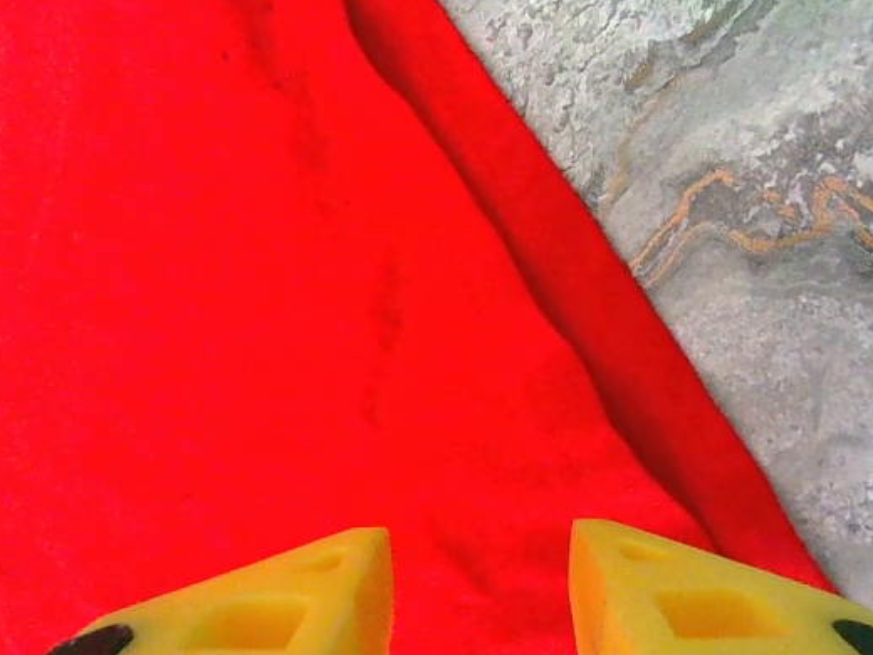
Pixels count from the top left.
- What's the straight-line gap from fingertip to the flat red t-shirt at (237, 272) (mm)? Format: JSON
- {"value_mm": 122}
